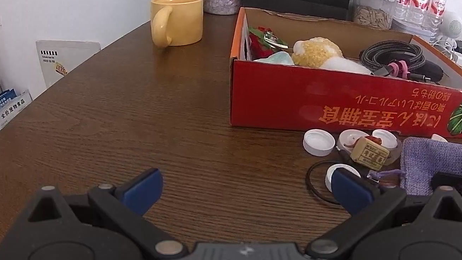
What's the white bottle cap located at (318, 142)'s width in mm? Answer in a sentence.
It's about 30 mm across.
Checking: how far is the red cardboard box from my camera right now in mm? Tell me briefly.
Roughly 239 mm from the viewpoint.
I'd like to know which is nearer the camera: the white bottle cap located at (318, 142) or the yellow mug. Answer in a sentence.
The white bottle cap is closer to the camera.
